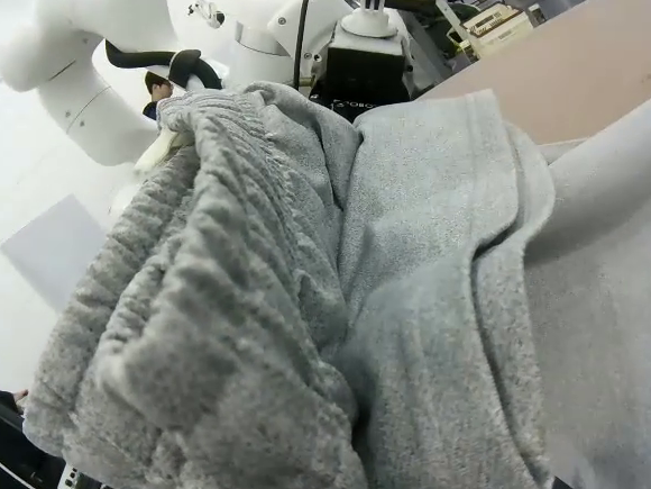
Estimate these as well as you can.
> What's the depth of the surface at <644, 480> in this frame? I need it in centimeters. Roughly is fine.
Looks like 13 centimeters.
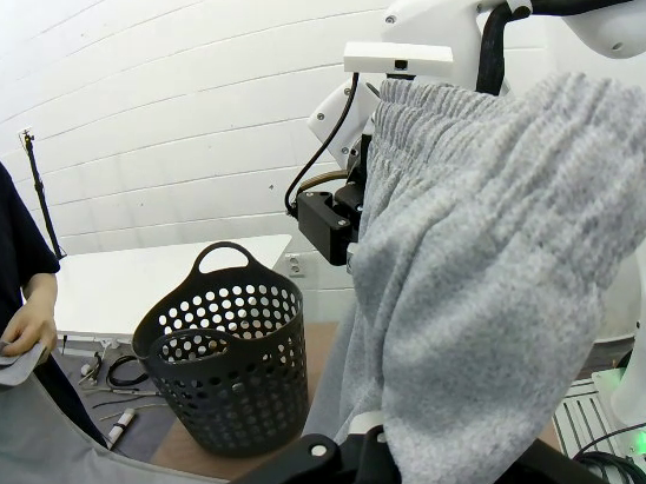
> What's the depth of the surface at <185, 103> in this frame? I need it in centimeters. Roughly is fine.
Looks like 172 centimeters.
